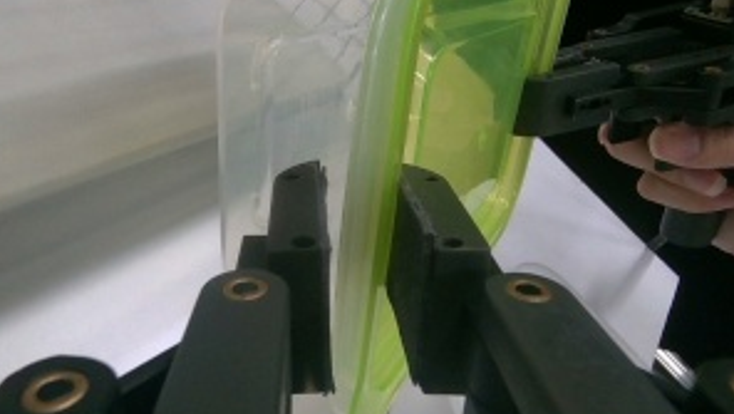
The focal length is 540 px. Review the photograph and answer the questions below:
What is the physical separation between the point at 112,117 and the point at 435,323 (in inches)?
9.10

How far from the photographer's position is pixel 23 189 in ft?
0.70

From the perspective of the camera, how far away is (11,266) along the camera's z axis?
0.682ft

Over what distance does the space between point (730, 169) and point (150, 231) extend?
0.868ft

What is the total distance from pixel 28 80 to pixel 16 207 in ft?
0.22

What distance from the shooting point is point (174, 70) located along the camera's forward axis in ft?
1.00

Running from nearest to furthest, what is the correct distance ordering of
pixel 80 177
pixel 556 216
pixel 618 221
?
pixel 80 177 < pixel 556 216 < pixel 618 221

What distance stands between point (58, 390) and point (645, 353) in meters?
0.45

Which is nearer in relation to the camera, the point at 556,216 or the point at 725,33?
the point at 725,33

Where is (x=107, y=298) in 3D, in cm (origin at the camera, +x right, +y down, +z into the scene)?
(-11.2, 4.0, 22.3)

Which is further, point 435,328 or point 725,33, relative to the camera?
point 725,33

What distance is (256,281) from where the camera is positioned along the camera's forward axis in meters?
0.08

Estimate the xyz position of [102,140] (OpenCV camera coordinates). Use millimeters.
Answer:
(-128, -32, 251)

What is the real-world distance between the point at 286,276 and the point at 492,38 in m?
0.13

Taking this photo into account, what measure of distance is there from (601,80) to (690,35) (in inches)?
2.25

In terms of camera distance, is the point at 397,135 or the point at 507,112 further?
the point at 507,112

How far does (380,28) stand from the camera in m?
0.10

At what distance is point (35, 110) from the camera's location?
239 millimetres

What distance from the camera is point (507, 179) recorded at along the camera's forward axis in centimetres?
21.8

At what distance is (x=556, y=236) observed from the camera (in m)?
0.46

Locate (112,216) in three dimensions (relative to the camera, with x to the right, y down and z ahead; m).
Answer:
(-0.121, 0.005, 0.246)

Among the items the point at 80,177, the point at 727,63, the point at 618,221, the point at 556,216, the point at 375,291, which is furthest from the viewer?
the point at 618,221

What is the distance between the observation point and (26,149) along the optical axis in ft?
0.74
